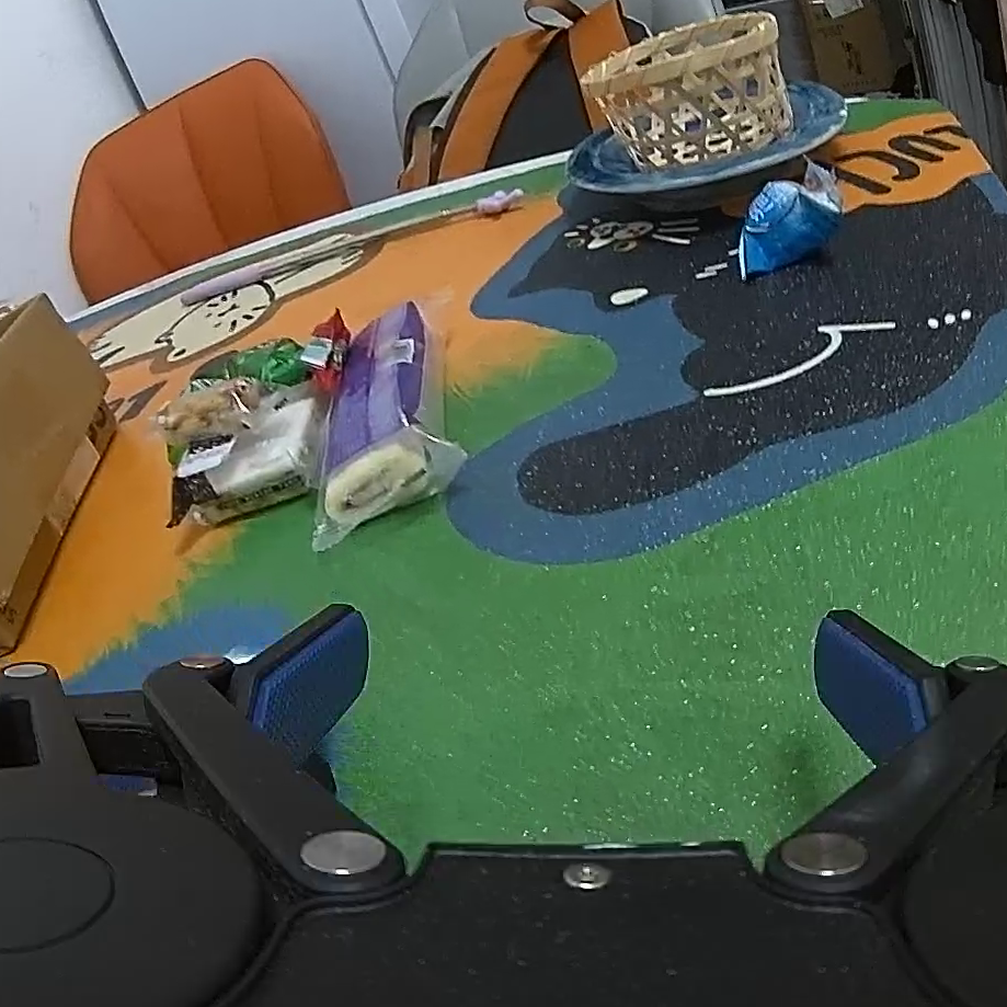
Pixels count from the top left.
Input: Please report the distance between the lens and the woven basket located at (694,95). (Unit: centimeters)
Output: I'd estimate 38.9 cm.
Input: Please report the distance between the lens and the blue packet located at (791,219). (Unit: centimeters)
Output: I'd estimate 33.9 cm.
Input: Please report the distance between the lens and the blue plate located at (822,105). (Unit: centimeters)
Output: I'd estimate 42.6 cm.
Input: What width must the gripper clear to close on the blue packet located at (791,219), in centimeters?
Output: Close to 3.6 cm.
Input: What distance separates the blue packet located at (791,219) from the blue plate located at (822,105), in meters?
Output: About 0.134 m, straight-line.
